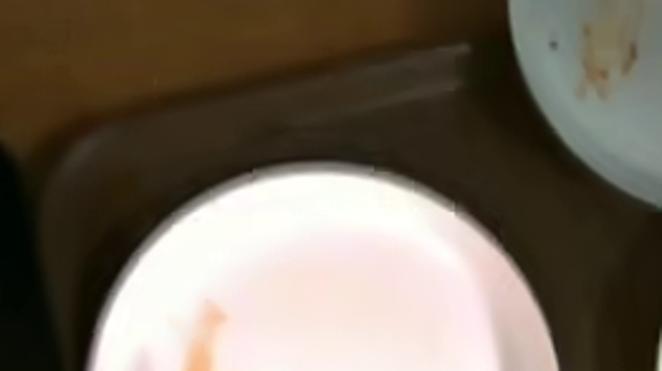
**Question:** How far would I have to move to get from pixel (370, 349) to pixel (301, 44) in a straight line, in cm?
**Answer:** roughly 14.9 centimetres

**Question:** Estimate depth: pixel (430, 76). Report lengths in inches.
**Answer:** roughly 15.4 inches

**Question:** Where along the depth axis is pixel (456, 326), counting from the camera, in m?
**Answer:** roughly 0.352 metres

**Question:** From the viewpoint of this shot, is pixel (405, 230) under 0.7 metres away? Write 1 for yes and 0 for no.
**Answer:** 1

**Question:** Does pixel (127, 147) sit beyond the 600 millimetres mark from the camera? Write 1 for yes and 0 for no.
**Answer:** 0

